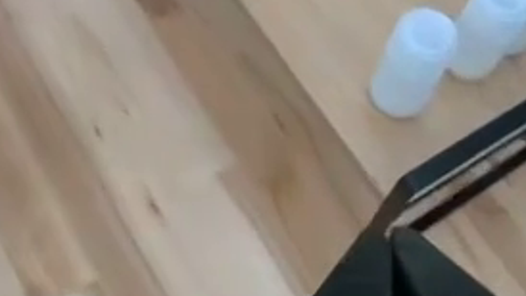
Q: Should the small bottle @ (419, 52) be slid right or left to be centred horizontally, assuming the camera doesn't move? Return JSON.
A: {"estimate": "left"}
Q: In the robot's view, is the small bottle wider than 1 centimeter? Return JSON.
A: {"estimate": true}
